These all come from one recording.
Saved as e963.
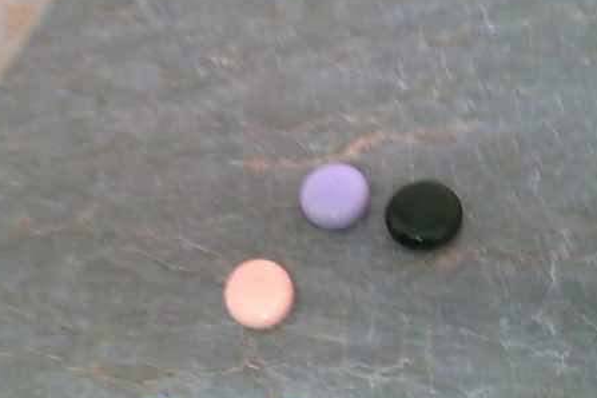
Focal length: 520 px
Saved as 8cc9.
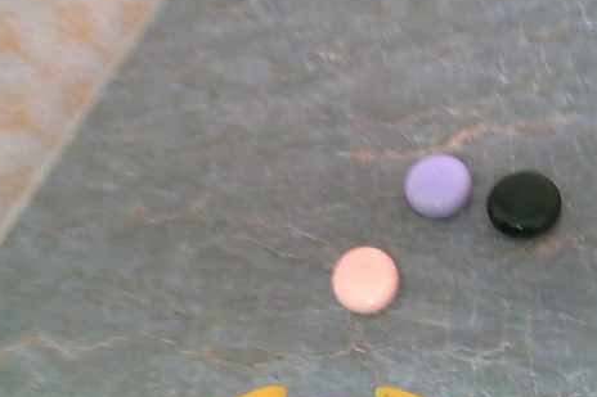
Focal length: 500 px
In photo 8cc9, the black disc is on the right.
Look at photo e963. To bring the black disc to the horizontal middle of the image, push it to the left.
